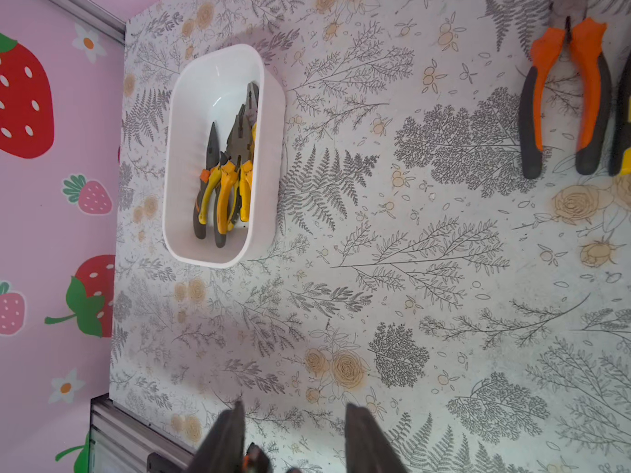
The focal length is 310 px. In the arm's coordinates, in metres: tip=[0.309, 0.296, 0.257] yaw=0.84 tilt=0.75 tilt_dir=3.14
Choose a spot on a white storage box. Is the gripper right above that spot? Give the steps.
White storage box: pixel (215, 64)
Going straight down, the gripper lands at: (424, 326)
Offset right in the image ≈ -0.240 m
Offset up in the image ≈ 0.308 m
Image right, in the arm's axes = (cos(yaw), sin(yaw)) = (cos(0.84), sin(0.84)) = (0.667, 0.745)
Image up, in the arm's axes = (-sin(yaw), cos(yaw)) = (-0.745, 0.667)
Move = offset right × image right + offset up × image up = -0.240 × (0.667, 0.745) + 0.308 × (-0.745, 0.667) = (-0.390, 0.027) m
Goal = tip + move = (0.309, 0.296) + (-0.390, 0.027) = (-0.081, 0.323) m
Distance to move = √((-0.390)² + 0.027²) = 0.391 m
Lined up (within 0.02 m)? 0.391 ≥ 0.02, so no
